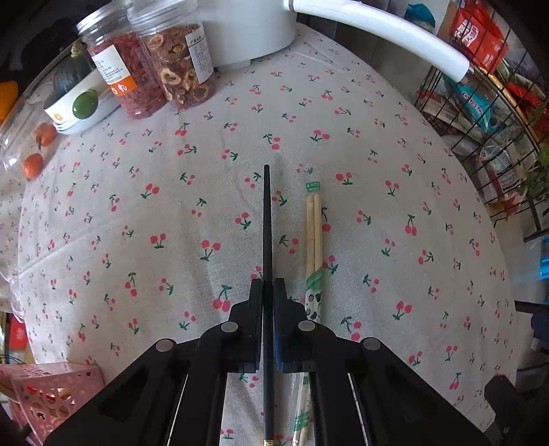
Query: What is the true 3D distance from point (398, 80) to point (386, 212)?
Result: 39.1 inches
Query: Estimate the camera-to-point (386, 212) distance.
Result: 5.7 inches
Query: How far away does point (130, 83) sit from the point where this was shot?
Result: 5.3 inches
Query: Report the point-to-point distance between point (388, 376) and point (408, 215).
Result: 5.2 inches
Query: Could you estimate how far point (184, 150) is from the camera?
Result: 6.5 inches
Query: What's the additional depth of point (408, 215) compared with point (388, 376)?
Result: 3.7 inches
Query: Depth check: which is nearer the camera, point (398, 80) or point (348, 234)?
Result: point (348, 234)
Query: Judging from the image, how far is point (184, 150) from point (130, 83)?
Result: 4.0 inches
